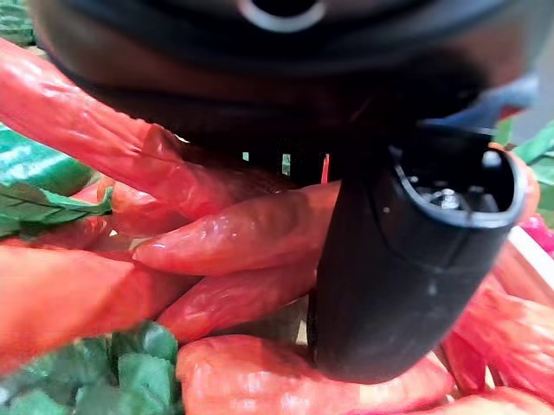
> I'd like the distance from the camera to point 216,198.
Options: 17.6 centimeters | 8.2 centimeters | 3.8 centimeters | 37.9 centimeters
8.2 centimeters
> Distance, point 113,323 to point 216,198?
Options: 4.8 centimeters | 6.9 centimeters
4.8 centimeters
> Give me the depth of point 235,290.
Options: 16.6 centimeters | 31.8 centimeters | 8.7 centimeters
8.7 centimeters
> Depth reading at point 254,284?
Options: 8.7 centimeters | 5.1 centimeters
8.7 centimeters
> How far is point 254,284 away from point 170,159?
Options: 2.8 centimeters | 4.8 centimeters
4.8 centimeters
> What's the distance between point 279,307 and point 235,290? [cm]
1.7 centimeters
